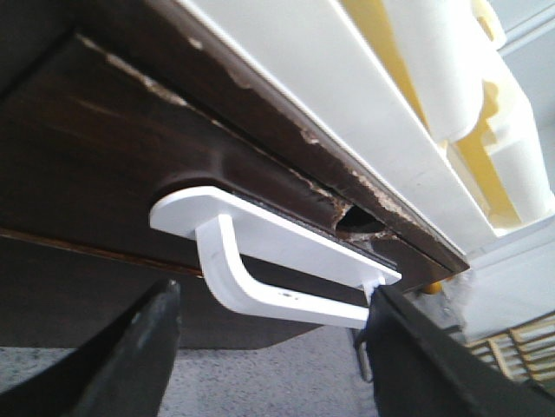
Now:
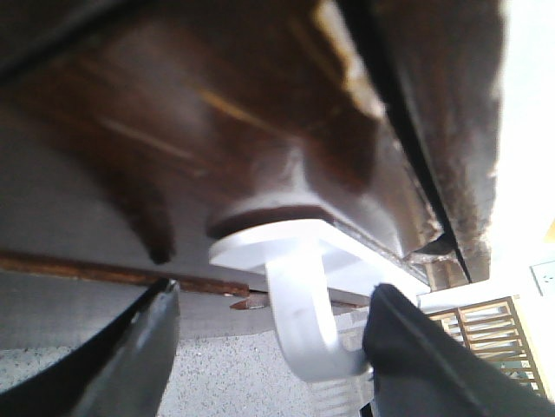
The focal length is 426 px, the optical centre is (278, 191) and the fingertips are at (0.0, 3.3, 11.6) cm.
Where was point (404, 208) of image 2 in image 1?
[274, 175]
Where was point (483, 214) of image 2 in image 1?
[351, 178]
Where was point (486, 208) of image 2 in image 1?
[346, 172]
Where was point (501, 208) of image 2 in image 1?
[373, 173]
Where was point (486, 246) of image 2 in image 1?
[405, 217]
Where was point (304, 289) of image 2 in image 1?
[218, 239]
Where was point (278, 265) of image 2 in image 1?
[203, 228]
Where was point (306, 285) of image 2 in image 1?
[219, 236]
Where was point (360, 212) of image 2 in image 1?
[250, 183]
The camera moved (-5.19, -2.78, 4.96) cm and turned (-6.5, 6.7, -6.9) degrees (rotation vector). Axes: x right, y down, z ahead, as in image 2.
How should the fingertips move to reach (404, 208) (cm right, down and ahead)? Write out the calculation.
Match in image 1: (274, 175)
Lens distortion: small
Without the rotation = (274, 175) rotated by (6.5, -6.7, 6.9) degrees = (229, 123)
Disparity in x = 229 - 404 = -175 px
Pixels from centre = 229 - 278 = -49 px
Depth = (focal length * move right - pixels from centre * move ahead) / disparity = (426 * (-5.19) - (-49) * 4.96) / (-175) = (-2210.94 - (-243.04)) / (-175) = -1967.9 / (-175) = 11.2 cm
Right of the camera = (x - centre x) * depth / focal length = (404 - 278) * 11.2 / 426 = 3.3 cm
Down from the camera = (y - centre y) * depth / focal length = (208 - 191) * 11.2 / 426 = 0.4 cm
Offset = (right, down, depth) - fingertips = (3.3, 0.4, 11.2) - (0.0, 3.3, 11.6) = (3.3, -2.9, -0.4) cm
Between the fingers? no
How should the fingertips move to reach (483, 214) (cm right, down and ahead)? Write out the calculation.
Match in image 1: (351, 178)
Lens distortion: small
Without the rotation = (351, 178) rotated by (6.5, -6.7, 6.9) degrees = (305, 136)
Disparity in x = 305 - 483 = -178 px
Pixels from centre = 305 - 278 = 27 px
Depth = (focal length * move right - pixels from centre * move ahead) / disparity = (426 * (-5.19) - 27 * 4.96) / (-178) = (-2210.94 - 133.92) / (-178) = -2344.86 / (-178) = 13.2 cm
Right of the camera = (x - centre x) * depth / focal length = (483 - 278) * 13.2 / 426 = 6.4 cm
Down from the camera = (y - centre y) * depth / focal length = (214 - 191) * 13.2 / 426 = 0.7 cm
Offset = (right, down, depth) - fingertips = (6.4, 0.7, 13.2) - (0.0, 3.3, 11.6) = (6.4, -2.6, 1.6) cm
Between the fingers? no
